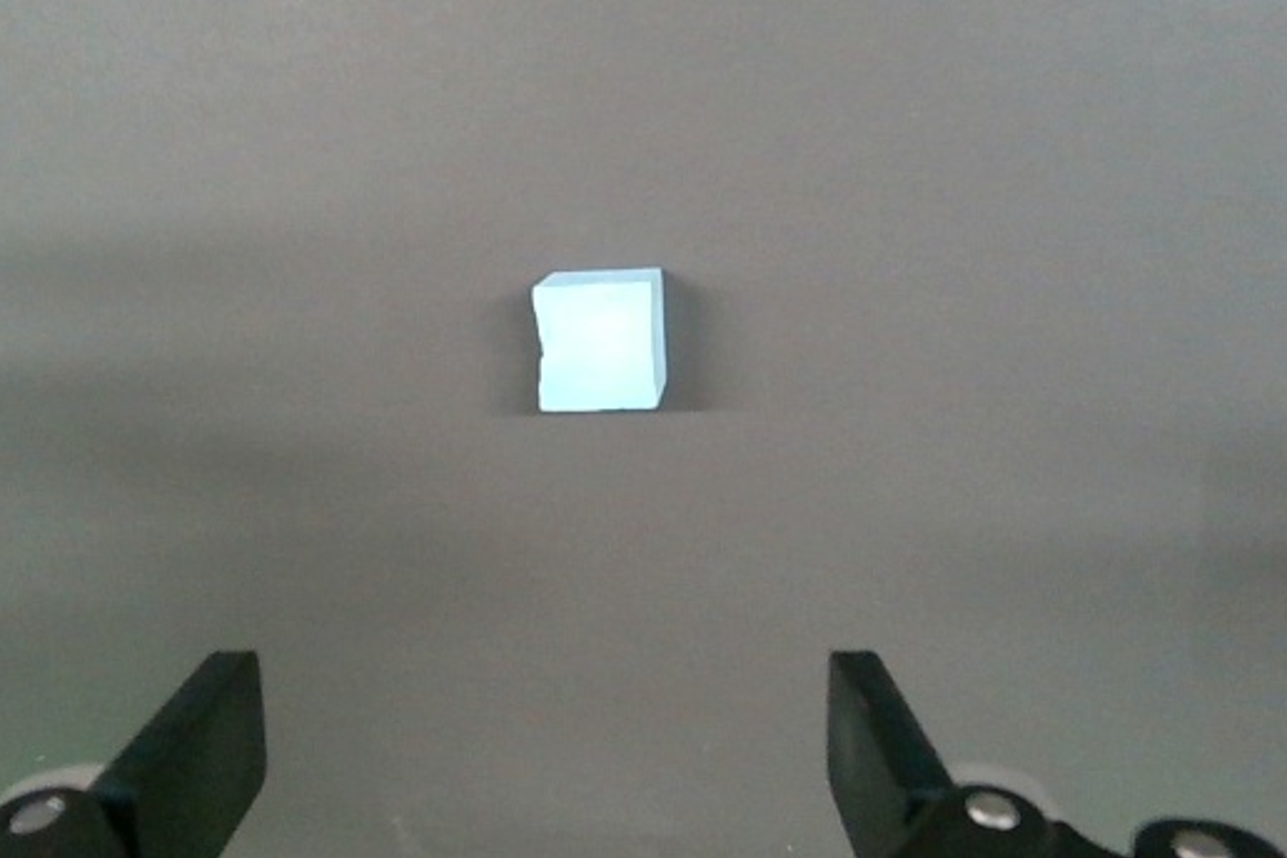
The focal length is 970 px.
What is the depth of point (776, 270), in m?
0.510
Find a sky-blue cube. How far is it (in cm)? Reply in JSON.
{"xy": [602, 340], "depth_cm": 46.8}
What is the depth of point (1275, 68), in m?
0.461
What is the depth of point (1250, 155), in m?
0.470
